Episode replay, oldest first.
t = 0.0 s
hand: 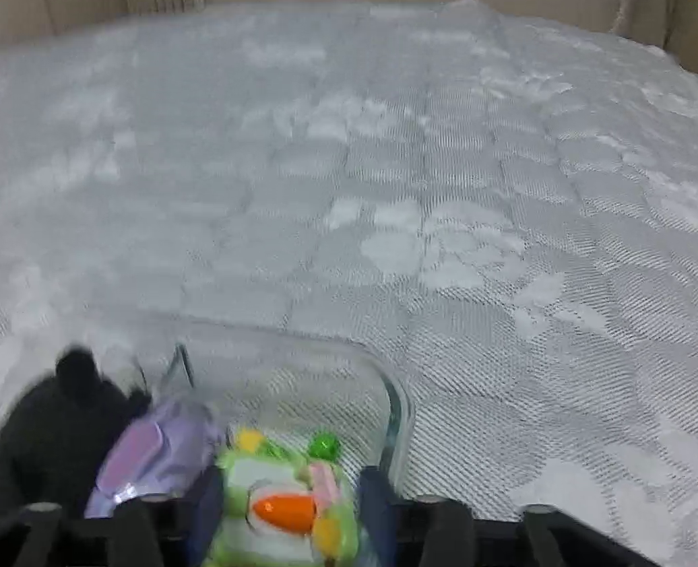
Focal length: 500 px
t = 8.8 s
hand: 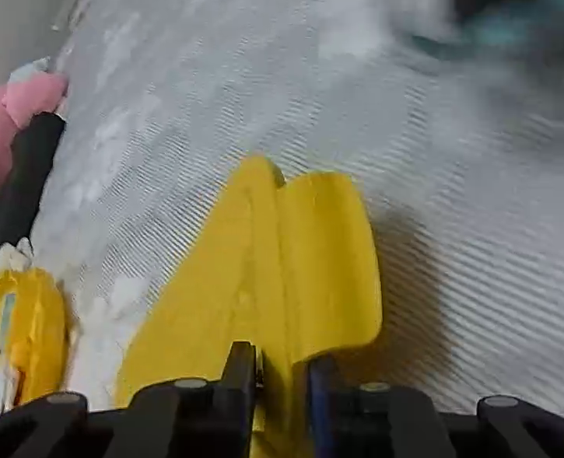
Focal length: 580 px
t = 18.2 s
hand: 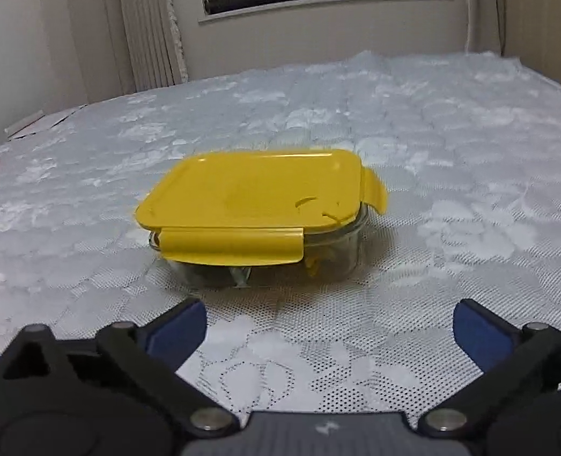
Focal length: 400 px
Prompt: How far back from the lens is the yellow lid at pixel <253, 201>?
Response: 0.332 meters

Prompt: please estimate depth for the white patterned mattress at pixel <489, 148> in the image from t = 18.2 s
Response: 0.495 meters

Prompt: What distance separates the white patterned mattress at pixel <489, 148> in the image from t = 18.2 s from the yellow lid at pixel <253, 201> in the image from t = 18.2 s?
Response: 0.363 meters

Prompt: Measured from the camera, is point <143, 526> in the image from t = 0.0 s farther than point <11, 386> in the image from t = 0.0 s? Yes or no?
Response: no

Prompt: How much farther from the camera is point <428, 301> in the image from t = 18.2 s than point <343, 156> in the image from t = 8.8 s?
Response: 0.045 meters

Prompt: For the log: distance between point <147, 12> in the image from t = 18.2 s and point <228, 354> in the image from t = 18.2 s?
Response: 2.271 meters

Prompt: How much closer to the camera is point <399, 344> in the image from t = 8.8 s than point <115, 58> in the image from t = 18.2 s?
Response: 1.824 meters

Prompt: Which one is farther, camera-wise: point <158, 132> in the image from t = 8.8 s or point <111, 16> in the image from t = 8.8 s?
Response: point <111, 16> in the image from t = 8.8 s

